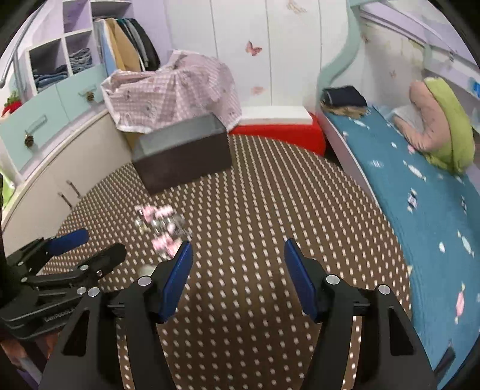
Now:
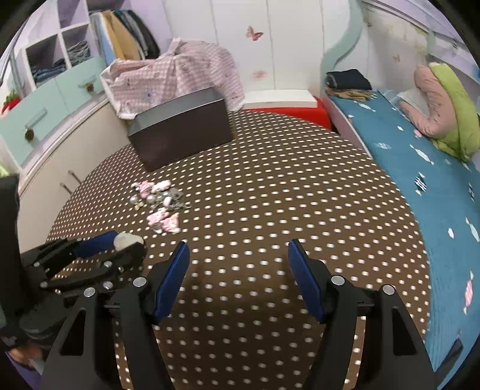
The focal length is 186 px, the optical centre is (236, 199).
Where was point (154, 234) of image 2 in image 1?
[159, 258]
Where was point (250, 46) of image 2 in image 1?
[249, 62]
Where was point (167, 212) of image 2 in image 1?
[171, 238]
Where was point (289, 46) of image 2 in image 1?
[286, 62]
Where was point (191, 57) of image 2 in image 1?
[191, 72]
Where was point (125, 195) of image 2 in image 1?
[128, 217]
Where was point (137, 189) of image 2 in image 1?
[141, 213]
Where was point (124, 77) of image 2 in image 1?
[124, 89]
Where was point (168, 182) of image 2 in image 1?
[171, 208]
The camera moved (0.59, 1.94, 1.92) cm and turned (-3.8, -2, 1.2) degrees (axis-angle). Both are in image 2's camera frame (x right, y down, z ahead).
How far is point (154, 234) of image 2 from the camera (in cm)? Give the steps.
Match in image 1: (159, 258)
Lens distortion: too large to triangulate
Depth ≈ 18.2 cm
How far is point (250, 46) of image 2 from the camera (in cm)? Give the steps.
Match in image 1: (249, 62)
Lens distortion: too large to triangulate
Depth ≈ 104.1 cm
